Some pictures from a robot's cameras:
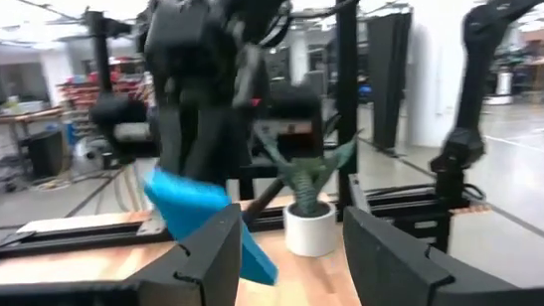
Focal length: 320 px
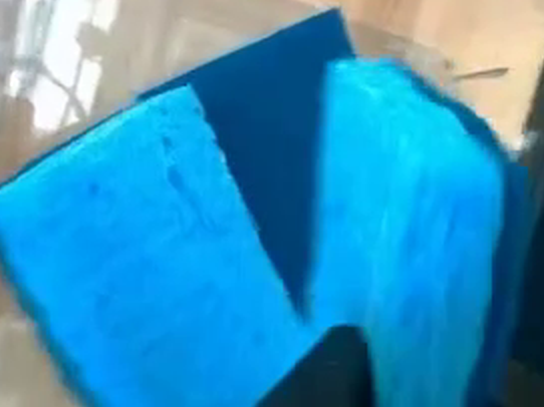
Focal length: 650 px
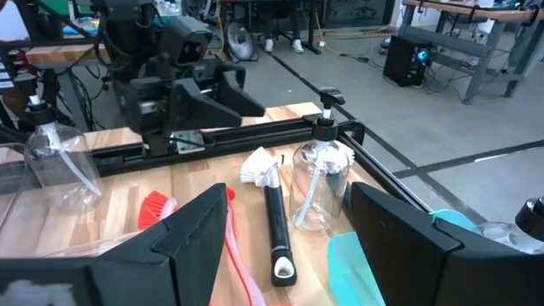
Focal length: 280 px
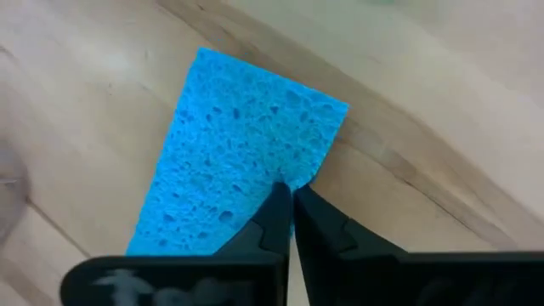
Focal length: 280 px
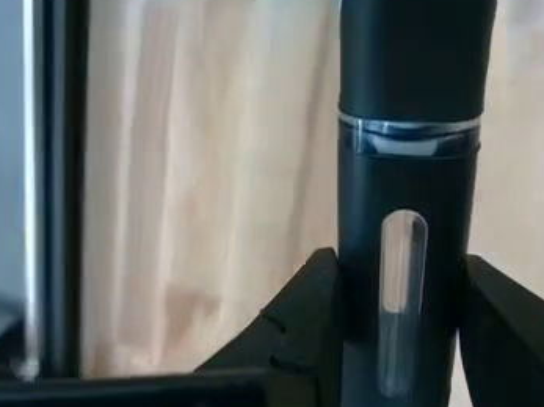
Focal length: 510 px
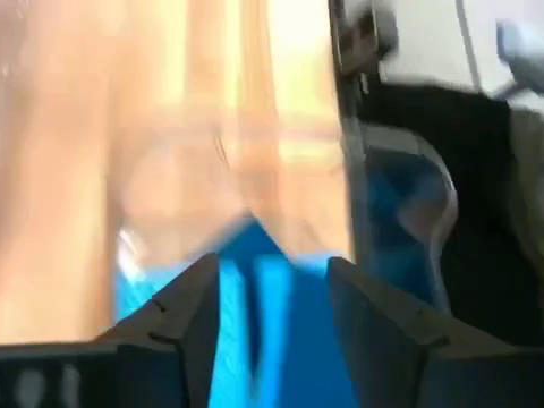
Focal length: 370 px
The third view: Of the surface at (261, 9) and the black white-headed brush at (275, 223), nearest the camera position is the black white-headed brush at (275, 223).
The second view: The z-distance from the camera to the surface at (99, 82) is 8.1 in.
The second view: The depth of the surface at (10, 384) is 7.9 in.
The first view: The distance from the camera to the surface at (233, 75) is 9.4 in.
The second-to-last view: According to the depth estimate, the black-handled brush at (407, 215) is 3.2 in from the camera.
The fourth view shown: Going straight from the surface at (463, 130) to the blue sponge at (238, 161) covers 3.5 in.
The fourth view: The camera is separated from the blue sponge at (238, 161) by 4.3 in.
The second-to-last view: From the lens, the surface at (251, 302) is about 13.8 in away.
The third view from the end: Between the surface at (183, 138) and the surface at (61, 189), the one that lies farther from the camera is the surface at (61, 189).
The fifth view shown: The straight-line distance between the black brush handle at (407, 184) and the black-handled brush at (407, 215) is 0.2 in.
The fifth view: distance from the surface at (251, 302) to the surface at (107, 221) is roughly 4.4 in
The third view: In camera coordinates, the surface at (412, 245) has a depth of 2.7 in.
